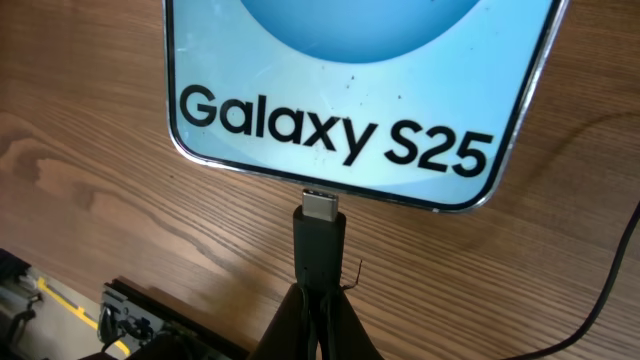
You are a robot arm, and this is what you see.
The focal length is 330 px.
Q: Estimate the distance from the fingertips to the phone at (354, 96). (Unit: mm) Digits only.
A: 61
